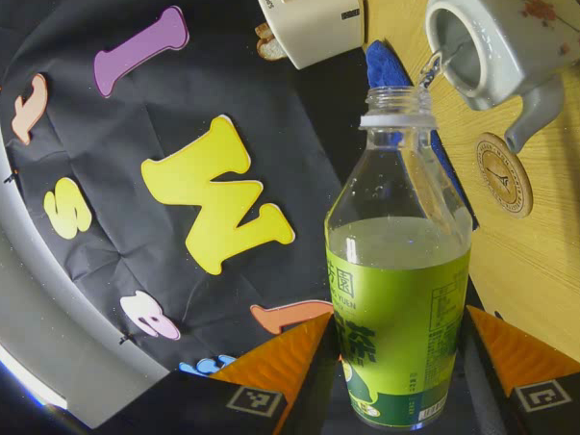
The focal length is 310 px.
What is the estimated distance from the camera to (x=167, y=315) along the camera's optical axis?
0.900 m

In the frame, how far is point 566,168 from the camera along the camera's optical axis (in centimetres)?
12.7

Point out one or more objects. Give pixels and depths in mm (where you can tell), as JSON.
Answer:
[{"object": "water bottle", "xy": [399, 272]}, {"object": "white toaster", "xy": [311, 14], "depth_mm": 341}, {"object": "round coaster", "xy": [504, 174]}, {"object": "blue cloth", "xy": [383, 64], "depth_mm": 390}, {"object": "teapot", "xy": [502, 33], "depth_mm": 55}]

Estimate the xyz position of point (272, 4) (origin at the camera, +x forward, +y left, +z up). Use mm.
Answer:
(333, 54, 325)

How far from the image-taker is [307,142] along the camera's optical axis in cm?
61.2

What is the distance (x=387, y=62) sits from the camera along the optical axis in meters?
0.372

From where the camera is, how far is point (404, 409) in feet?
0.341

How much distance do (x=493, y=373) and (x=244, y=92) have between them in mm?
664

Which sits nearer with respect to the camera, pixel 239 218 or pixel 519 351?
pixel 519 351

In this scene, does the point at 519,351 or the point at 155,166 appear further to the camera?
the point at 155,166

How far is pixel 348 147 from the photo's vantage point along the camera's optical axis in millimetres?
597

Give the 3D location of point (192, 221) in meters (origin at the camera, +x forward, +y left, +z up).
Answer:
(0.741, 0.245, -0.016)

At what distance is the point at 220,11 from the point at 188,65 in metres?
0.162

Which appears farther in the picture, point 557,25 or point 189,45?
point 189,45

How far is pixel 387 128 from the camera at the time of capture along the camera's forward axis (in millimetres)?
89

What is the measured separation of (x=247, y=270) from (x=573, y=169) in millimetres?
723

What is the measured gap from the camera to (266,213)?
2.241 ft

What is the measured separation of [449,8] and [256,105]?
58.9cm
